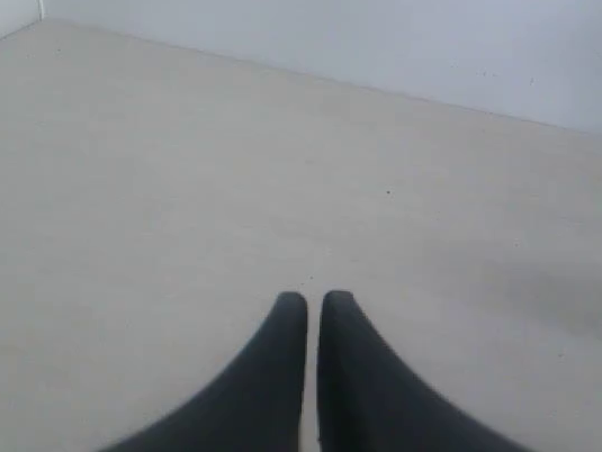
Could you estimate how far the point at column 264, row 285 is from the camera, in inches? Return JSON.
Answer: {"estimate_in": 14.6}
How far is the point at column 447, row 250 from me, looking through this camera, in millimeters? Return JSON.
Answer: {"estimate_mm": 425}
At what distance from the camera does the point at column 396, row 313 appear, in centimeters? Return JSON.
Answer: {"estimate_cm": 36.4}
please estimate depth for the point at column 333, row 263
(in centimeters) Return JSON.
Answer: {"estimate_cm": 39.5}
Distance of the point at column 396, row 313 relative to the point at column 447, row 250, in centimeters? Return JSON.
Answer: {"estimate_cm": 8.8}
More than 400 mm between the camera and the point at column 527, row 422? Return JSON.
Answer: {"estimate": false}
